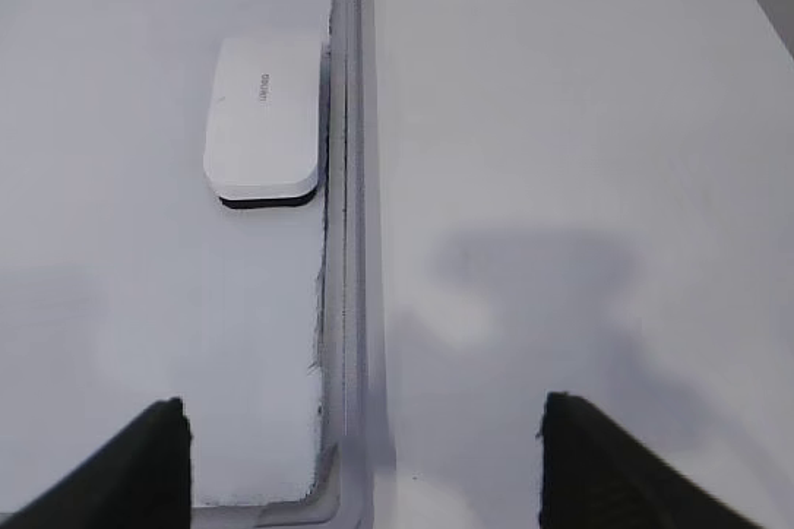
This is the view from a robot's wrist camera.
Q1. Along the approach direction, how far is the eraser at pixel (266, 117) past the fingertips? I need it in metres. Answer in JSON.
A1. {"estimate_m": 0.31}

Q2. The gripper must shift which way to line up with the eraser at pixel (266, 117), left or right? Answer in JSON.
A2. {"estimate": "left"}

